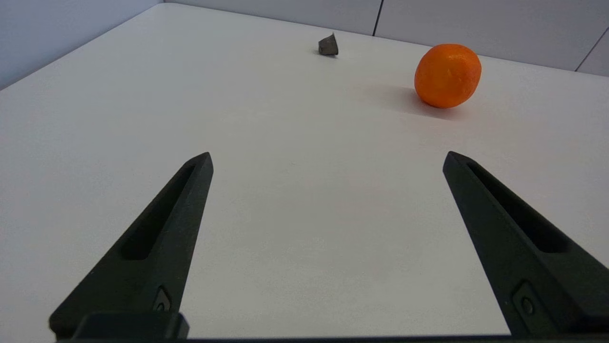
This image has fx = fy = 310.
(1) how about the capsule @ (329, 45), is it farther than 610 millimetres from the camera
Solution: Nope.
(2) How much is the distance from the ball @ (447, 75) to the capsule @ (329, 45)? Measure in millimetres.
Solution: 196
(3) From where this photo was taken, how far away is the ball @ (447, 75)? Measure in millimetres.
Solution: 353
